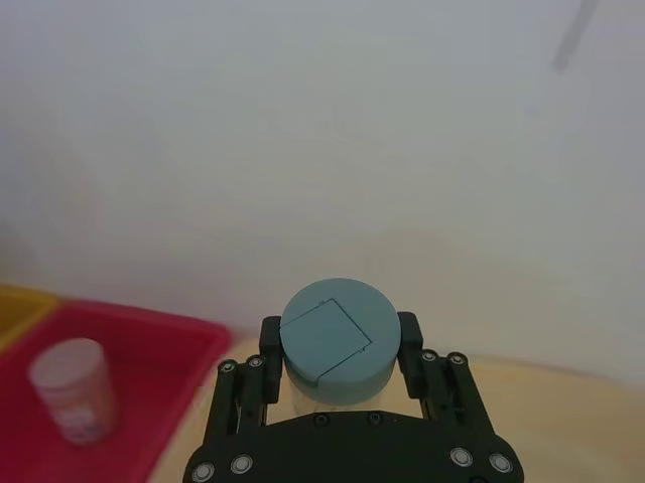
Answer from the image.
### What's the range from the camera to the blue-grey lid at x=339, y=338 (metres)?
0.156

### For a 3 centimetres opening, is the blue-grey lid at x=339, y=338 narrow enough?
no

